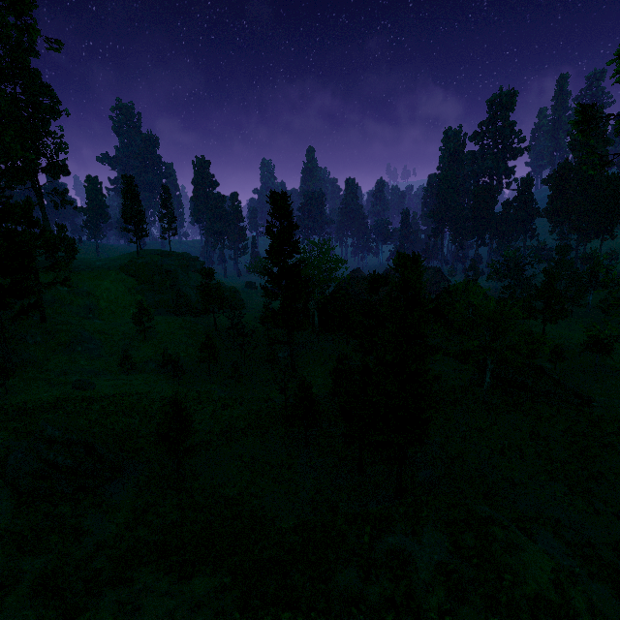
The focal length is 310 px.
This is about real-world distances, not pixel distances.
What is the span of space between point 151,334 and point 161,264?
20156mm

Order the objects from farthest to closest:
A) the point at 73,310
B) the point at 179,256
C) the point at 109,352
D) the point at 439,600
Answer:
1. the point at 179,256
2. the point at 73,310
3. the point at 109,352
4. the point at 439,600

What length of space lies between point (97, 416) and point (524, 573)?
1247 inches

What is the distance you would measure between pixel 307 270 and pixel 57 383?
35034mm

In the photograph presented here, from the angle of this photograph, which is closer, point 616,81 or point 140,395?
point 616,81

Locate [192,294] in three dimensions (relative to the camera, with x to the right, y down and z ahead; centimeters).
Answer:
(-2393, -305, 6303)

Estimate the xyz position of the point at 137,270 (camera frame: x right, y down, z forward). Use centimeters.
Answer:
(-3258, -739, 5841)

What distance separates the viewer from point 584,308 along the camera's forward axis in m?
67.2

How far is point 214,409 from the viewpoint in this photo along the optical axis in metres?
33.0

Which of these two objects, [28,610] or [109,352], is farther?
[109,352]

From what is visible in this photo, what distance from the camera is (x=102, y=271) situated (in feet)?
191

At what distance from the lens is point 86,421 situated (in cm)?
2680

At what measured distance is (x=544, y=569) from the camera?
1133 cm

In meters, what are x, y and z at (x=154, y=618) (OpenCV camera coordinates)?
(-5.31, 10.54, 10.59)

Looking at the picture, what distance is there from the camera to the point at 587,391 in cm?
3234

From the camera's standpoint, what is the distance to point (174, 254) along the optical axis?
7338 cm

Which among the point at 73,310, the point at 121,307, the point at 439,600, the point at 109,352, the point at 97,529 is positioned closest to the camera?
the point at 439,600

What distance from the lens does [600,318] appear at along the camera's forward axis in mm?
61594

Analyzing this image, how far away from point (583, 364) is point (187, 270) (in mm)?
75429

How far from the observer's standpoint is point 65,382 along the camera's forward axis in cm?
3431

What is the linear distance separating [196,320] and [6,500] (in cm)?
4434

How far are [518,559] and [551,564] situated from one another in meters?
1.47

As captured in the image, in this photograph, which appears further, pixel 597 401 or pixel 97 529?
pixel 597 401
